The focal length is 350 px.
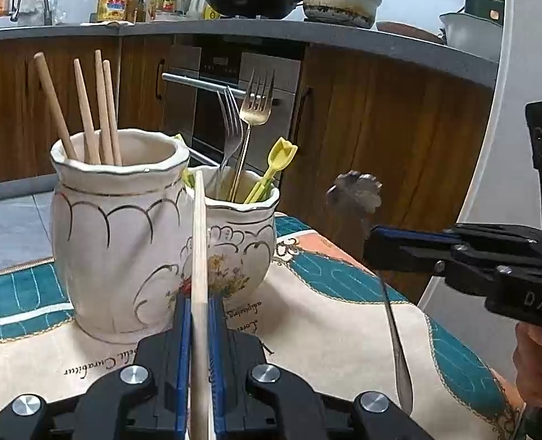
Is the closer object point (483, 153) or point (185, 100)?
point (483, 153)

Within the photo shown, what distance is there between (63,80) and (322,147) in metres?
1.191

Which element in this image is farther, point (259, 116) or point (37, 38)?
point (37, 38)

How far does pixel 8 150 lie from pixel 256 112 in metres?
1.404

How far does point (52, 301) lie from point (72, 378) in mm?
77

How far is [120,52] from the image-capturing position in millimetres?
1325

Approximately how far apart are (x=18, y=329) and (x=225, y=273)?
16.0 centimetres

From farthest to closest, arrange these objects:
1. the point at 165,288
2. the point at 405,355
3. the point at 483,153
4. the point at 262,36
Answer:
the point at 262,36 → the point at 483,153 → the point at 405,355 → the point at 165,288

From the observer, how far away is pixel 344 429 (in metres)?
0.068

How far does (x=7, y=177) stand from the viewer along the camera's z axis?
1.192 meters

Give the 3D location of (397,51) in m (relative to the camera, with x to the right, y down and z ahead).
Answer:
(0.229, -0.281, 0.513)

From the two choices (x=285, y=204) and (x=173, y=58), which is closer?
(x=285, y=204)

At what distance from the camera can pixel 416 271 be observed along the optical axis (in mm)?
157

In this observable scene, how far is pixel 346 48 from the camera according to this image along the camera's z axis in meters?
0.604

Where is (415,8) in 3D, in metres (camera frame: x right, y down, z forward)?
(0.540, -0.709, 0.955)

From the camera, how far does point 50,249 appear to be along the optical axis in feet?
3.427

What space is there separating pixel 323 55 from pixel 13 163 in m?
1.345

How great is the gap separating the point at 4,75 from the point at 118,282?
4.650 feet

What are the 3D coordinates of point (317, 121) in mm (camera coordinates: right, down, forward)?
(103, -203, 701)

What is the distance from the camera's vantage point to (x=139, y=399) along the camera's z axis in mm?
68

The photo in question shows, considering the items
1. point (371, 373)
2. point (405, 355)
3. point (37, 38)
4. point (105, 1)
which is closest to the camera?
point (371, 373)

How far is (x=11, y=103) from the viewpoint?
3.522ft

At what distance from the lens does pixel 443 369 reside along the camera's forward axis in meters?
0.257
